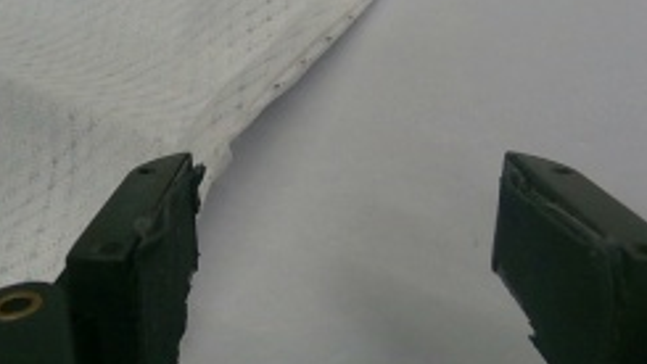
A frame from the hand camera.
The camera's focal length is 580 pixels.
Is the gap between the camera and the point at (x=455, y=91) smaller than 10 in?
yes
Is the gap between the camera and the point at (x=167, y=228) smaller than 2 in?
no
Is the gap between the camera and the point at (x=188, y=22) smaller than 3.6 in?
no
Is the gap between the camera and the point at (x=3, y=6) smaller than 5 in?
no
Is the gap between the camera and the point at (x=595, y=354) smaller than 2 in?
no
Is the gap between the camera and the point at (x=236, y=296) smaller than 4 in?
no
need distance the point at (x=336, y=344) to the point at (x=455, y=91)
about 3.3 in
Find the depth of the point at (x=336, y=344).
about 5.6 in
